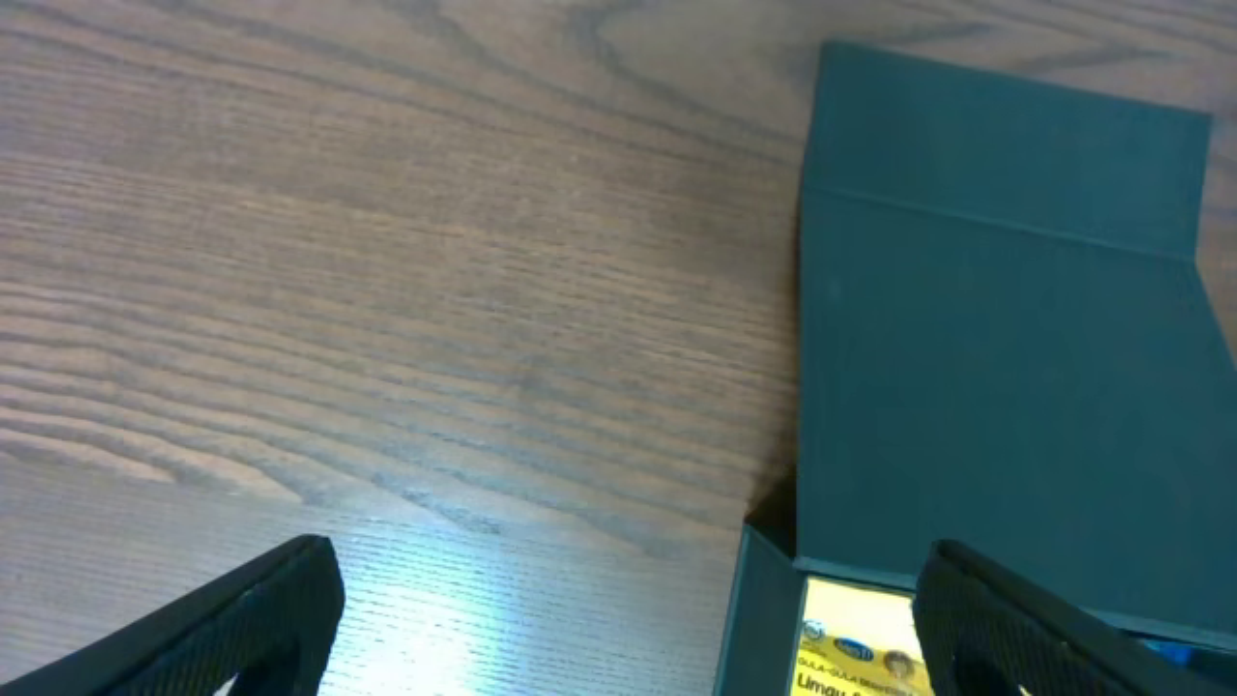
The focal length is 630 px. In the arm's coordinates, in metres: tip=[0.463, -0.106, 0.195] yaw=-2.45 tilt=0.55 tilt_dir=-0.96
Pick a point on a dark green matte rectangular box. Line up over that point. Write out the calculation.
Dark green matte rectangular box: at (1019, 377)
Spot straight below the gripper: (598, 460)
Error right in the picture ≈ 0.179 m
Error up in the picture ≈ 0.039 m
Picture right, in the arm's axes = (cos(yaw), sin(yaw)) = (cos(-2.45), sin(-2.45)) = (-0.770, -0.638)
Picture up, in the arm's axes = (-sin(yaw), cos(yaw)) = (0.638, -0.770)
Move = error right · picture right + error up · picture up = 0.179 · (-0.770, -0.638) + 0.039 · (0.638, -0.770) = (-0.113, -0.144) m
Target = tip + move = (0.463, -0.106) + (-0.113, -0.144) = (0.350, -0.250) m
Length of the move = √((-0.113)² + (-0.144)²) = 0.183 m
Lined up to begin with (within 0.02 m)? 0.183 ≥ 0.02, so no
